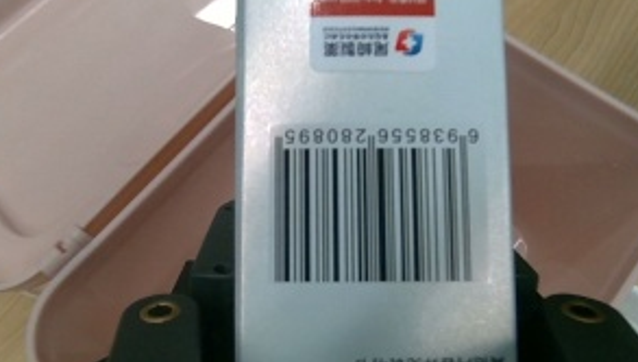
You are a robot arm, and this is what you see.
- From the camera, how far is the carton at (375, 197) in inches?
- 2.8 inches
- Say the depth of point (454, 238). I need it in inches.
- 2.8 inches
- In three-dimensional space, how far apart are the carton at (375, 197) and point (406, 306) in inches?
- 0.7 inches
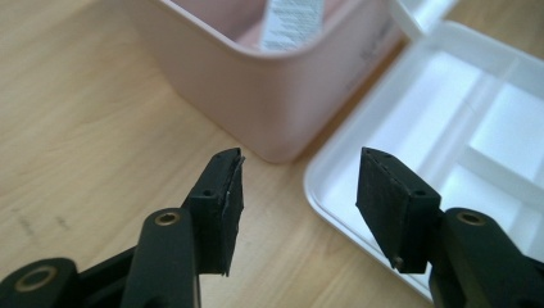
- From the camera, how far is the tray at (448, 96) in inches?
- 9.7 inches
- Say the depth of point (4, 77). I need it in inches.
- 10.9 inches
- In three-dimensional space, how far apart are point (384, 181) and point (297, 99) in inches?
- 3.4 inches
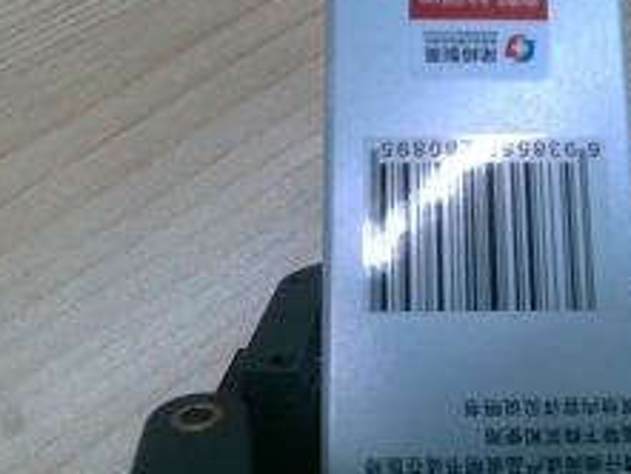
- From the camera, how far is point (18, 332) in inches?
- 6.3 inches
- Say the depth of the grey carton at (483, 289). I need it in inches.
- 2.7 inches
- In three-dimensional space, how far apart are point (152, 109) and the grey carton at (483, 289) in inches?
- 4.9 inches
